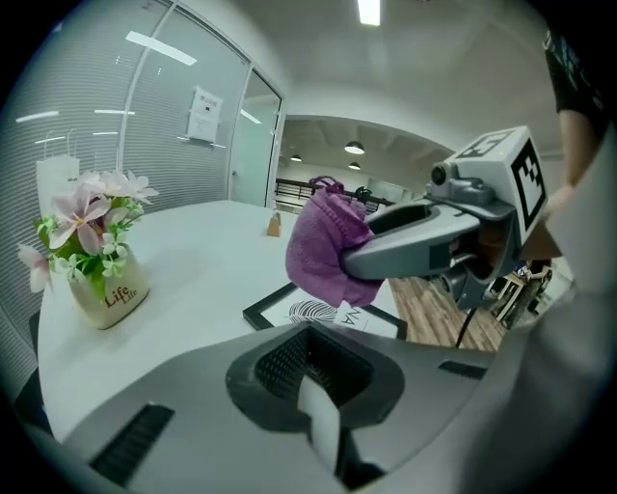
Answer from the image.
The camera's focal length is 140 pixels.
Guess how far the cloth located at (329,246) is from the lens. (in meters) 0.100 meters
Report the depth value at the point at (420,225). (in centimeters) 8.7 centimeters
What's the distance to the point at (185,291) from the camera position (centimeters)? 19.1 centimeters
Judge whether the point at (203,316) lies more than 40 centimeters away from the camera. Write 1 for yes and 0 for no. 0
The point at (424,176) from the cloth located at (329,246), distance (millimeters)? 5846 millimeters
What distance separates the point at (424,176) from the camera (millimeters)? 3771 millimeters
